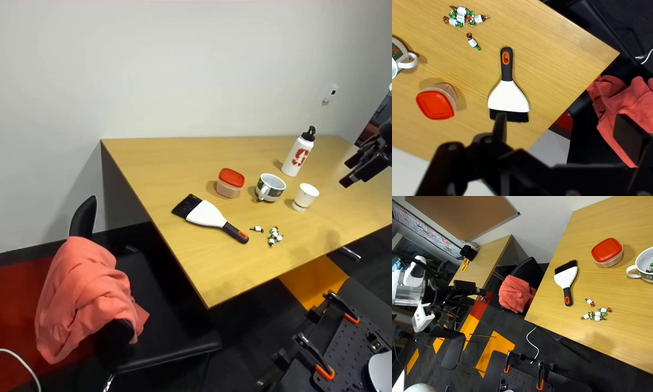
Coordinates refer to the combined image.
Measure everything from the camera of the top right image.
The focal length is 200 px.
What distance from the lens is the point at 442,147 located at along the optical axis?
10.7cm

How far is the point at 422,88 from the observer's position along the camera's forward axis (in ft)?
2.359

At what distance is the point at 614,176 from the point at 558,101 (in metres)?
0.598

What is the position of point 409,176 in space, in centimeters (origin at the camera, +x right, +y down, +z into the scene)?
(-52.5, 36.5, 92.6)

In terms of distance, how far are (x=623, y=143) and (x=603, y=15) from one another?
1275 mm

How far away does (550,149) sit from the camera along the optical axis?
54.16 inches

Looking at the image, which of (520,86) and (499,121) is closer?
(499,121)

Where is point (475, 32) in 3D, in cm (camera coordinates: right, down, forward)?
(-13.4, -18.7, 56.8)

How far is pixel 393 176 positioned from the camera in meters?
0.897

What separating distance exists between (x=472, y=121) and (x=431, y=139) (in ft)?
0.835

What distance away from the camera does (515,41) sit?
57.0 cm

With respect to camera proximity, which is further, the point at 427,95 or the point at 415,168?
the point at 415,168

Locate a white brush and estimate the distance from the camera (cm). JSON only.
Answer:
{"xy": [508, 96], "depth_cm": 68.0}

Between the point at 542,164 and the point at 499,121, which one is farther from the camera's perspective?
the point at 499,121

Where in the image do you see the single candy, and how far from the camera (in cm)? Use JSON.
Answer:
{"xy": [472, 42], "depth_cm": 57.9}

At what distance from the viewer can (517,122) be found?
0.746 m

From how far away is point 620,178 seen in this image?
0.288 ft

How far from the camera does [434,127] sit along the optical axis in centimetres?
84.7

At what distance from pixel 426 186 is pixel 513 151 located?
4.0 cm
